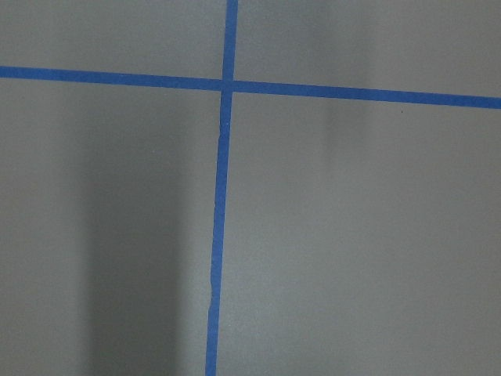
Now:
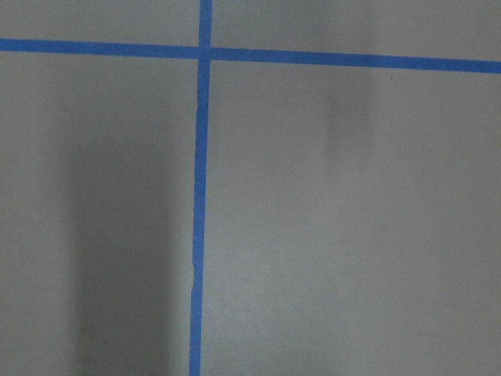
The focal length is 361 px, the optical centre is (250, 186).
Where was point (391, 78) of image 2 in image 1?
[392, 111]
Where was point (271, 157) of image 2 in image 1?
[285, 179]
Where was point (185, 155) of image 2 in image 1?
[208, 177]
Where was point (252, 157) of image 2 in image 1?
[268, 179]
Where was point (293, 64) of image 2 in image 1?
[306, 97]
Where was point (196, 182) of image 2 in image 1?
[216, 201]
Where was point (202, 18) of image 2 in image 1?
[225, 53]
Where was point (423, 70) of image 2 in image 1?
[421, 104]
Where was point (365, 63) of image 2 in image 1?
[371, 97]
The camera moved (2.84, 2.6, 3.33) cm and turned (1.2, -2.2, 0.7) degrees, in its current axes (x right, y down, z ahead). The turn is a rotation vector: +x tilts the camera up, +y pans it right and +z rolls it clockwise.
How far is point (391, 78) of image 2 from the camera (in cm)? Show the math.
Same point in image 1: (392, 111)
Lens distortion: small
With the camera's turn undone = (392, 111) rotated by (-1.2, 2.2, -0.7) degrees = (407, 116)
Shift in y = 116 − 78 = 38 px
Pixels from centre = 116 − 186 = -70 px
Depth = (focal length × move down − pixels from centre × move ahead) / shift = (361 × 2.6 − (-70) × 3.33) / 38 = (938.6 − (-233.1)) / 38 = 1171.7 / 38 = 30.8 cm
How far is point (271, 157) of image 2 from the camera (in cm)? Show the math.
Same point in image 1: (285, 179)
Lens distortion: small
With the camera's turn undone = (285, 179) rotated by (-1.2, 2.2, -0.7) degrees = (299, 186)
Shift in y = 186 − 157 = 29 px
Pixels from centre = 186 − 186 = 0 px
Depth = (focal length × move down − pixels from centre × move ahead) / shift = (361 × 2.6 − 0 × 3.33) / 29 = (938.6 − 0) / 29 = 938.6 / 29 = 32.4 cm
